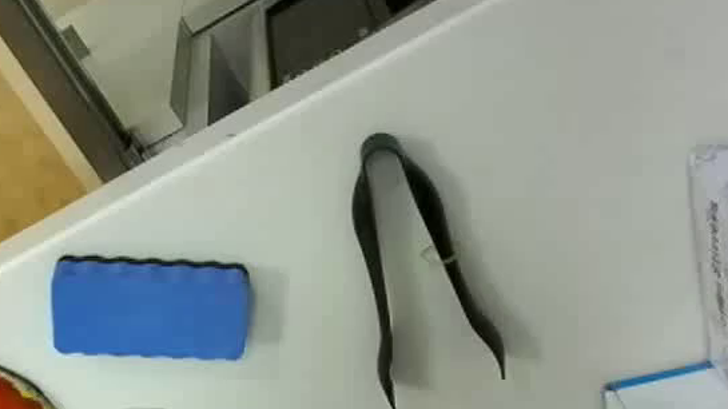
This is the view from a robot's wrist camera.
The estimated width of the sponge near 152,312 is 5.5 cm.
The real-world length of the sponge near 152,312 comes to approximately 10.8 cm.
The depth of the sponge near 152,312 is 52.5 cm.
